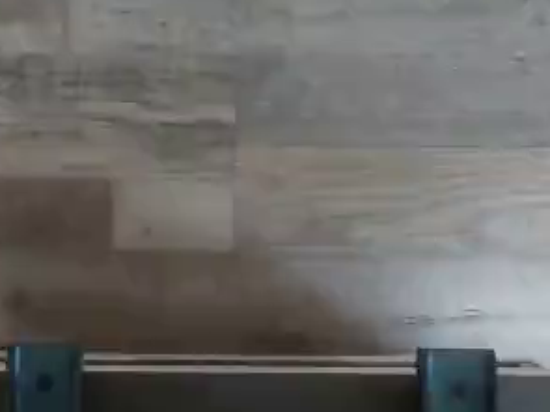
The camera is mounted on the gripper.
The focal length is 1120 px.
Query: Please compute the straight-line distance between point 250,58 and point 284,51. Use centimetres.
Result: Around 3.0cm.
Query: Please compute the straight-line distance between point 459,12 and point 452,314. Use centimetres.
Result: Around 26.5cm.
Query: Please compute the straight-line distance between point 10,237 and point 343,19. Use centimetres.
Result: Around 35.3cm.
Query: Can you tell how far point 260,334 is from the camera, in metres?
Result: Around 0.997m.
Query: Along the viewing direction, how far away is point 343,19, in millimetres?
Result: Around 1000mm.
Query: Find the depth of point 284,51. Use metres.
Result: Around 0.996m.
